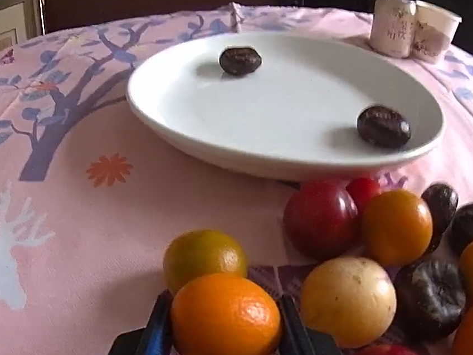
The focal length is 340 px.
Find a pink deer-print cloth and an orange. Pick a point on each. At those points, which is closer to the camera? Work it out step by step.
Pink deer-print cloth: pixel (10, 242), depth ≈ 18.0 cm
Orange: pixel (227, 322), depth ≈ 9.8 cm
Compare the depths: 9.8 < 18.0
Closer to the camera: orange
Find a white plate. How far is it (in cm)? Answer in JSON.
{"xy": [282, 121], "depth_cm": 25.4}
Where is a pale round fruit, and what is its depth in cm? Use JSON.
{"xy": [347, 297], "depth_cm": 12.7}
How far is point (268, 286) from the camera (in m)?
0.165
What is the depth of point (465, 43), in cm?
107.1
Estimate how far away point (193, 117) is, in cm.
25.4
